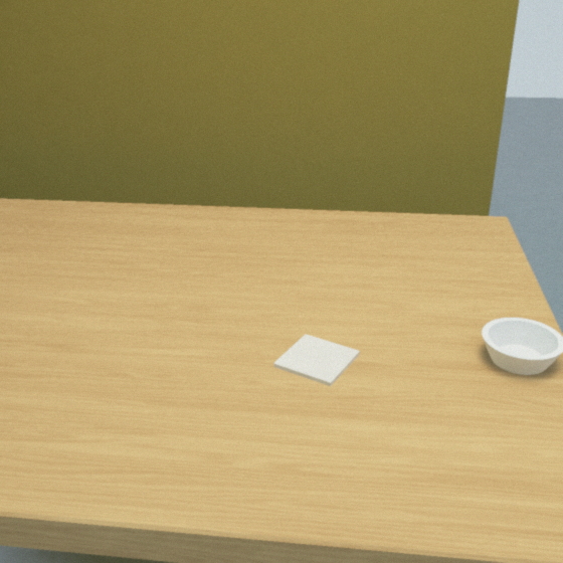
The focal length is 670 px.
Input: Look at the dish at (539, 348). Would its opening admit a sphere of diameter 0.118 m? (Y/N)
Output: N.
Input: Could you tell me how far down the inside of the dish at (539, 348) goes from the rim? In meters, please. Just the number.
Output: 0.018
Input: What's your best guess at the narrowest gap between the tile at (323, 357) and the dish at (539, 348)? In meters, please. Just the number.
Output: 0.100
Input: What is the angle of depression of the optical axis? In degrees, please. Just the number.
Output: 27
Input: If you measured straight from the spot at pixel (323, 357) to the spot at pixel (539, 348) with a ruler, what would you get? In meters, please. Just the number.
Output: 0.180
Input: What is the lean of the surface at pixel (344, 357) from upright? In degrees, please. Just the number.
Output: 89
